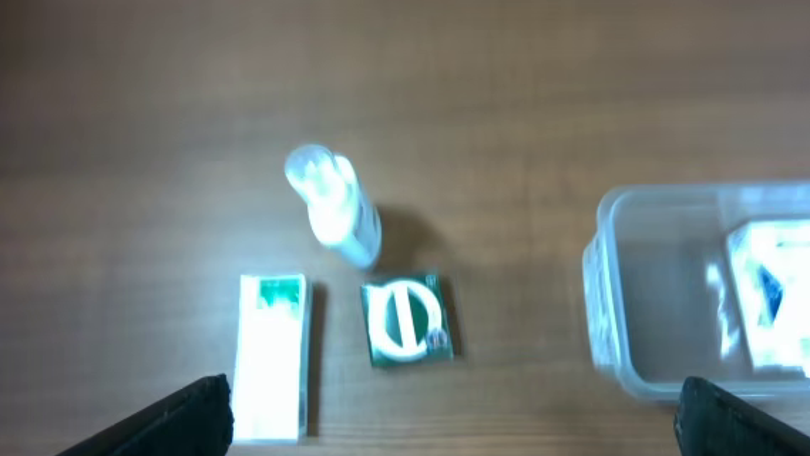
the container at x=665, y=327 camera range - 36.8 cm.
the small green-labelled box at x=409, y=337 width, estimated - 6.0 cm.
